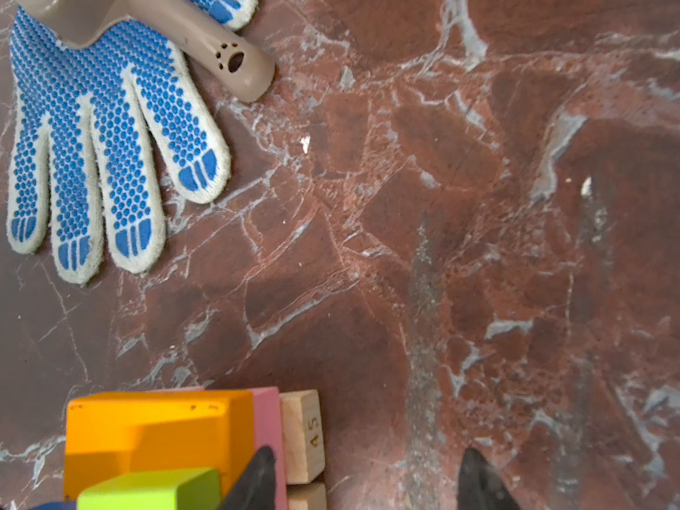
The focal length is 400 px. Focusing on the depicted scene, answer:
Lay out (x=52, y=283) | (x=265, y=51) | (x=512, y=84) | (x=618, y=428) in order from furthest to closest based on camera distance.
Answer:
(x=52, y=283) → (x=265, y=51) → (x=512, y=84) → (x=618, y=428)

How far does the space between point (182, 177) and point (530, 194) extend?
139 millimetres

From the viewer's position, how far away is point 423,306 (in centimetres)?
13.8

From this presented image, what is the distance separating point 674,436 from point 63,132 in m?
0.27

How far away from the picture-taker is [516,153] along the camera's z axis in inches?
5.18

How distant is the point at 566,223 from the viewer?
124 millimetres

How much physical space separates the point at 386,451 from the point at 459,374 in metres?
0.04

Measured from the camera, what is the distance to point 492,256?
0.430 feet

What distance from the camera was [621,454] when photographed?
0.11 metres

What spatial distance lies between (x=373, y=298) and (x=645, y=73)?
112mm

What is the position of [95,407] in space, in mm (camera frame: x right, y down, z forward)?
(-73, 42, 126)

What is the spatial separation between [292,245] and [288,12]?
0.315 feet

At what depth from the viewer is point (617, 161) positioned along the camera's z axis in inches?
4.74

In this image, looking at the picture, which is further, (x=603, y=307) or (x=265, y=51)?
(x=265, y=51)

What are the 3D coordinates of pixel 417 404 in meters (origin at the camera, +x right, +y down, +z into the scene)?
(0.026, 0.047, 0.135)

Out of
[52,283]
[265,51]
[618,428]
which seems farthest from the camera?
[52,283]

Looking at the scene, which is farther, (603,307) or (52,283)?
(52,283)

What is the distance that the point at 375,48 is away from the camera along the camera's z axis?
15.5 centimetres

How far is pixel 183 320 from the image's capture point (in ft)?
0.56

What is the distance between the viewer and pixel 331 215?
0.505ft

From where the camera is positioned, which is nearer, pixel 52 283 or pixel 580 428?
pixel 580 428

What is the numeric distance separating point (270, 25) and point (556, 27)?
11.5cm

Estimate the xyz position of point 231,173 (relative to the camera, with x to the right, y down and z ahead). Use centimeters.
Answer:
(-4.6, -3.3, 17.2)
